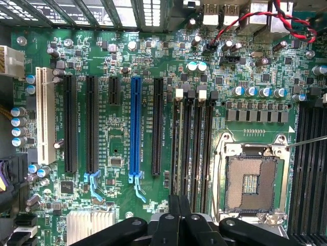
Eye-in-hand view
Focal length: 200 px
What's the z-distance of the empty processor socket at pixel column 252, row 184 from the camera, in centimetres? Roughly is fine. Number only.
20
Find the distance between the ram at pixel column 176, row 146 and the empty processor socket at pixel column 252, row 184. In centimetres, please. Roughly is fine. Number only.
9
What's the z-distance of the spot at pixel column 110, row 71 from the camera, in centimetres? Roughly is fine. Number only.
19
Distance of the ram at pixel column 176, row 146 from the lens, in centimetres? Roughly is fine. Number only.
20
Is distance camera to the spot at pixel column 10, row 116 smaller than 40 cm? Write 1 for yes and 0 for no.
1
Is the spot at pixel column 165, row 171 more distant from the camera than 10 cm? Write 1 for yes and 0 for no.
1
